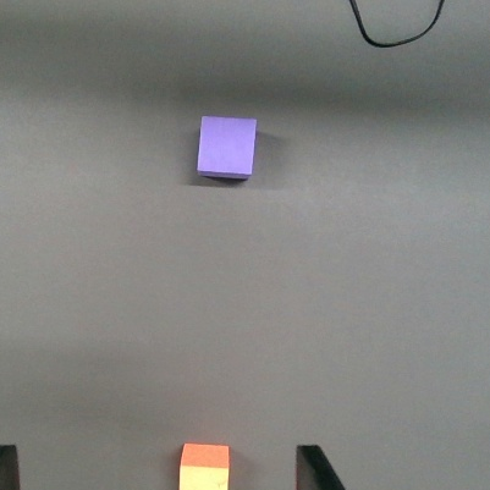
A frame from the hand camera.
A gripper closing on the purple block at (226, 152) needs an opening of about 6 cm.
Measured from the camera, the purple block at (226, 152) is 53 cm away.
